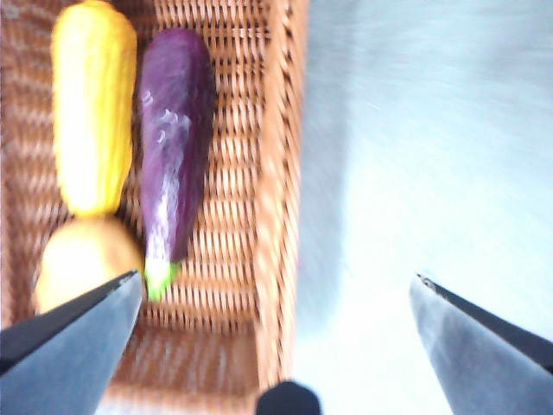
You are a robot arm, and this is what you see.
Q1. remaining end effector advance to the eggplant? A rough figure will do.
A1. approximately 4 inches

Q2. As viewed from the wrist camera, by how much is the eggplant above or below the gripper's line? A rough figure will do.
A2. up 1 inch

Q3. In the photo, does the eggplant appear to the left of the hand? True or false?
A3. true

